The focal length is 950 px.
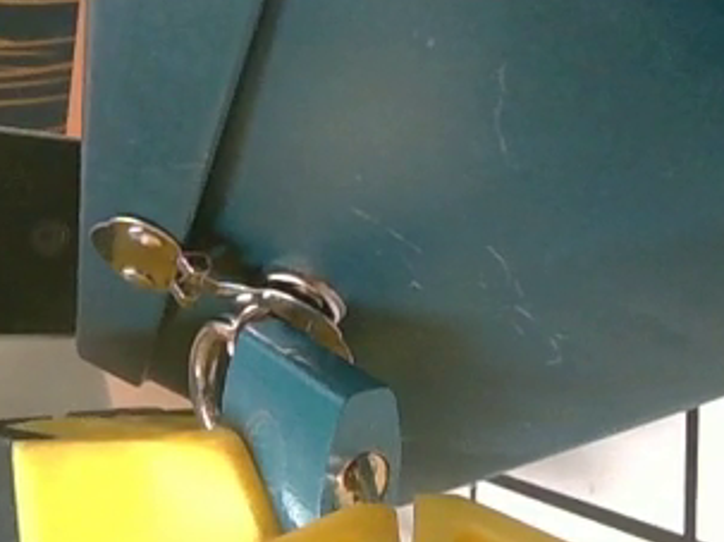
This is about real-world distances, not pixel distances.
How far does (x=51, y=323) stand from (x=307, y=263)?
98 mm

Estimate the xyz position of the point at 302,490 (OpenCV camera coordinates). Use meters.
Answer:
(-0.007, 0.027, 0.118)

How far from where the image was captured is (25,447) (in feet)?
0.419

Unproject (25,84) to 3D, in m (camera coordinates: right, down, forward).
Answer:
(-0.257, -0.143, 0.716)

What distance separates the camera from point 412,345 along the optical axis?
12.7 cm

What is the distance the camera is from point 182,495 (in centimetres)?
12.3

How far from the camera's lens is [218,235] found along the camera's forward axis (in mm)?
121

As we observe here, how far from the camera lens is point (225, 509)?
0.123 meters

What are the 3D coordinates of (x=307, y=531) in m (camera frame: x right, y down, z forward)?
(-0.005, 0.023, 0.084)

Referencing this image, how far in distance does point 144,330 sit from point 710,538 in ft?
0.411

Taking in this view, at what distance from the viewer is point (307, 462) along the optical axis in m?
0.117

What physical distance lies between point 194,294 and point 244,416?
0.69 inches

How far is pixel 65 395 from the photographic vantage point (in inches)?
8.04

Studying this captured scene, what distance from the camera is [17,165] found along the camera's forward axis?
0.194 metres

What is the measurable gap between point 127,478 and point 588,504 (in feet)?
0.472

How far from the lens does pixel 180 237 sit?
4.80 inches

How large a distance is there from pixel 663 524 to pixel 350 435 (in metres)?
0.121
